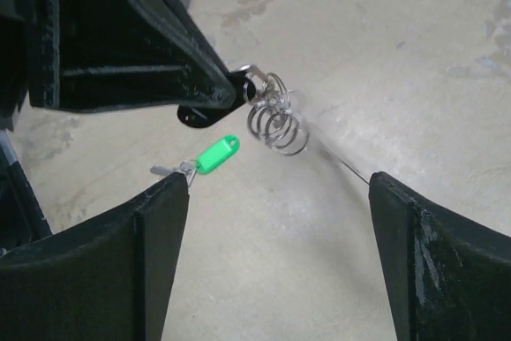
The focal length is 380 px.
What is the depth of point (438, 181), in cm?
29.0
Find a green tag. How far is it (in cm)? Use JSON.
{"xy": [224, 147], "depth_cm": 36.4}
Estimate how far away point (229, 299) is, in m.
0.294
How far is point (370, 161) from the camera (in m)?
0.315
